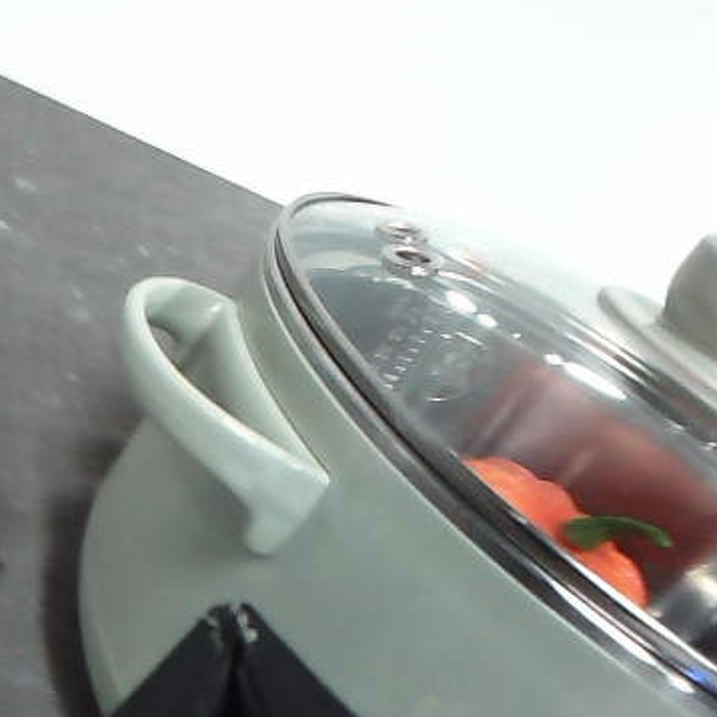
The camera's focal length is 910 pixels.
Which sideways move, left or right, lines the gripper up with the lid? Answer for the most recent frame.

Right

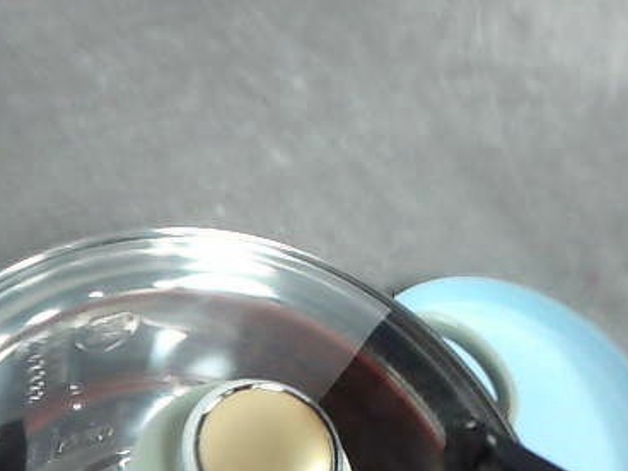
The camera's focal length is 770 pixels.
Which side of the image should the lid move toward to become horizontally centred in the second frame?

Right

